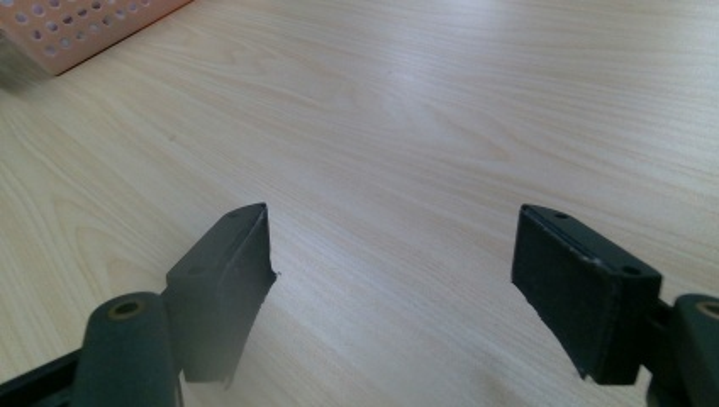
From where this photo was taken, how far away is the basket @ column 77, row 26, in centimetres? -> Roughly 35.4 cm from the viewpoint.
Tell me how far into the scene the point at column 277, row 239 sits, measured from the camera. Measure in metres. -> Looks like 0.190 m.
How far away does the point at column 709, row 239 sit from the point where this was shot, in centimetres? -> It's 15.2 cm away.
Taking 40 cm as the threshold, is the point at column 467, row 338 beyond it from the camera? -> no
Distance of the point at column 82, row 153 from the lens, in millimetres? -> The camera is 270 mm from the point at column 82, row 153.
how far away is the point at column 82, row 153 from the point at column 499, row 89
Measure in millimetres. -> Roughly 298 mm.
